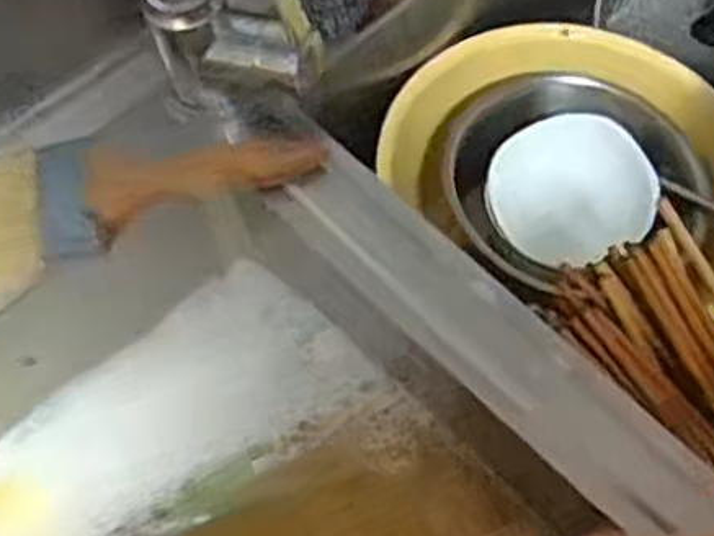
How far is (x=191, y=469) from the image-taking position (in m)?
0.597

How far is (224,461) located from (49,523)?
9.9 centimetres

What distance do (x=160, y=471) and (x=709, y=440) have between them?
314 millimetres

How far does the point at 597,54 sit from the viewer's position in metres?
0.666

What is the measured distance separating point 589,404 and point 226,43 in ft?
0.845

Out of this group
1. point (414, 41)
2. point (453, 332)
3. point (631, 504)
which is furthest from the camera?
point (414, 41)

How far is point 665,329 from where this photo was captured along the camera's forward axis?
0.521m

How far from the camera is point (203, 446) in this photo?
602mm

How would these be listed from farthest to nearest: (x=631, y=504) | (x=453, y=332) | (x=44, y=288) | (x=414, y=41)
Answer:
(x=414, y=41), (x=44, y=288), (x=453, y=332), (x=631, y=504)

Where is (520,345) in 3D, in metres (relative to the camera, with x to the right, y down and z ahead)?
(0.080, 0.038, 0.484)

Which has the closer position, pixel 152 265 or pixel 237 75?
pixel 237 75

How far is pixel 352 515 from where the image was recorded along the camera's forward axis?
22.96 inches

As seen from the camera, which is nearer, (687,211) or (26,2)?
(26,2)

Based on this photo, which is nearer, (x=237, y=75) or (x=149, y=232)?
(x=237, y=75)

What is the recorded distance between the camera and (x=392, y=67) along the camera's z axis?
25.50 inches

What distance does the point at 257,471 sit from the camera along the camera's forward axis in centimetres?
59.8

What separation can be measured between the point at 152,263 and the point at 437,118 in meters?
0.218

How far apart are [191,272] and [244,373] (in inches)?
2.74

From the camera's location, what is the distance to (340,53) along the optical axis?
0.553 metres

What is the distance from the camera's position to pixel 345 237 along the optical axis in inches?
20.71

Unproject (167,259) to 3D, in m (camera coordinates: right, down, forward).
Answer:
(-0.108, -0.005, 0.592)

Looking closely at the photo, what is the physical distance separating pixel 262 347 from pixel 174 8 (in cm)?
21.5

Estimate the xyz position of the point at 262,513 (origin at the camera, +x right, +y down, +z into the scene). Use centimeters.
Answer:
(-5.4, 14.3, 59.0)
